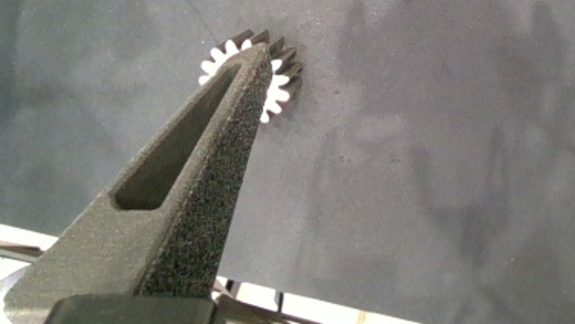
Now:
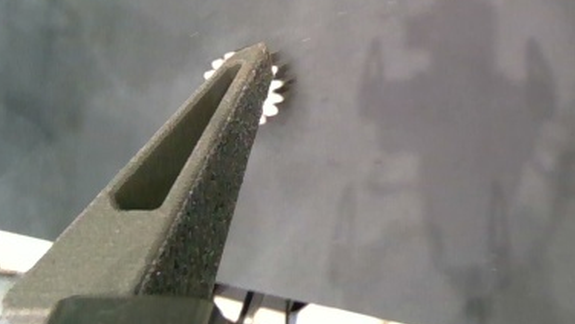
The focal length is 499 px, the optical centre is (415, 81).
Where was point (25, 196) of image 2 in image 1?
out of view
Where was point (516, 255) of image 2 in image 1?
[536, 262]
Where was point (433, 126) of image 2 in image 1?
[457, 124]
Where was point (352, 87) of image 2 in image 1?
[368, 79]
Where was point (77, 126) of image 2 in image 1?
[54, 107]
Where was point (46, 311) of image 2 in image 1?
on the gripper
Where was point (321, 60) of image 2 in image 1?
[334, 47]
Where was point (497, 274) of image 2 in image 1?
[515, 279]
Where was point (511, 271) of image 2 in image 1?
[530, 276]
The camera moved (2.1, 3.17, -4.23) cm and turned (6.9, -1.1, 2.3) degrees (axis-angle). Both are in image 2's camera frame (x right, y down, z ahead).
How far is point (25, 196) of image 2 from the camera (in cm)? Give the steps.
In image 1: out of view, so can't triangulate
Depth ≈ 37.2 cm
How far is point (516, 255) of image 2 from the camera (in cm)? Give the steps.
In image 1: (536, 262)
Lens distortion: small
Without the rotation = (536, 262) rotated by (-6.9, 1.1, -2.3) degrees = (562, 329)
Disparity in y = 329 - 255 = 74 px
Pixels from centre = 329 - 81 = 248 px
Depth = (focal length * move down - pixels from centre * move ahead) / disparity = (499 * 3.17 - 248 * (-4.23)) / 74 = (1581.83 - (-1049.04)) / 74 = 2630.87 / 74 = 35.6 cm
